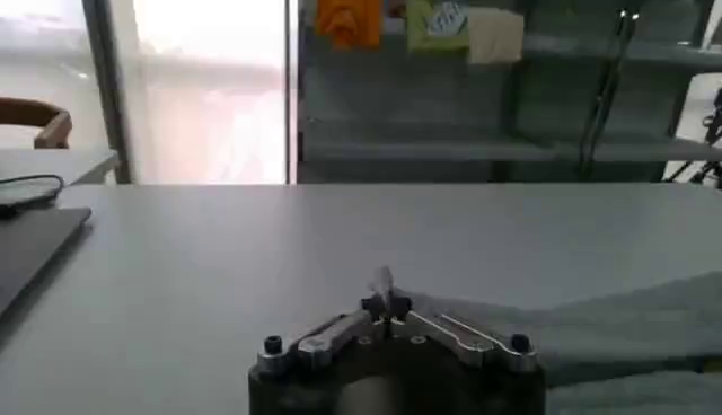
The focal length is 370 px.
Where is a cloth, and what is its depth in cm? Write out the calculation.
Pixel: (346, 17)
Endpoints: (316, 24), (380, 24)
Size in the image = 380 - 316 = 64 px
Physical size ≈ 17.7 cm
Distance from the camera = focal length * physical size / size in the image = 370 * 17.7 / 64 = 102.3 cm
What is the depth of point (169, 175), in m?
1.632
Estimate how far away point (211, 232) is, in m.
0.420
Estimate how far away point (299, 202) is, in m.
0.524
